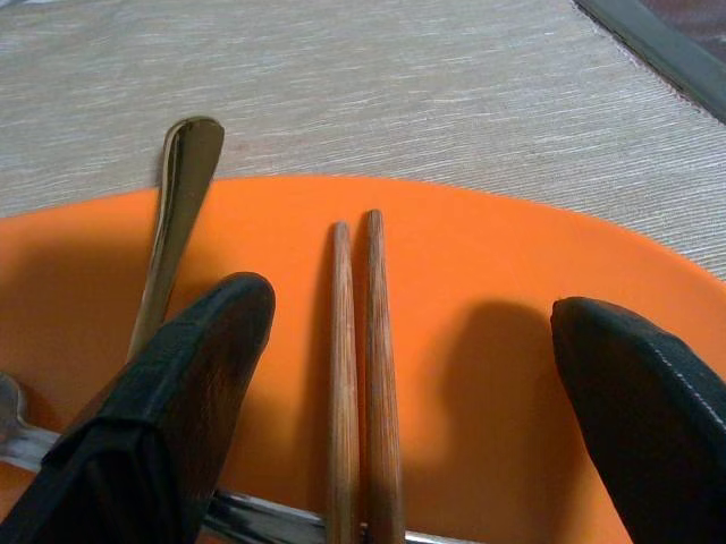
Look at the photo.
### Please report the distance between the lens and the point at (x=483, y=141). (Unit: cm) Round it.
The range from the camera to the point at (x=483, y=141) is 17cm.

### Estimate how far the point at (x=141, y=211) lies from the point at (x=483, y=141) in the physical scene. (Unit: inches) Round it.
From the point at (x=483, y=141) to the point at (x=141, y=211) it is 5in.

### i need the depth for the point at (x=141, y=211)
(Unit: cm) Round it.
From the lens, the point at (x=141, y=211) is about 14cm away.

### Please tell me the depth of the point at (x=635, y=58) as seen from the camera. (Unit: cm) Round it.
The z-distance from the camera to the point at (x=635, y=58) is 20cm.

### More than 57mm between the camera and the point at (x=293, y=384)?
Yes.

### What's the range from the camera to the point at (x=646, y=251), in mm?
Looking through the camera, the point at (x=646, y=251) is about 117mm away.

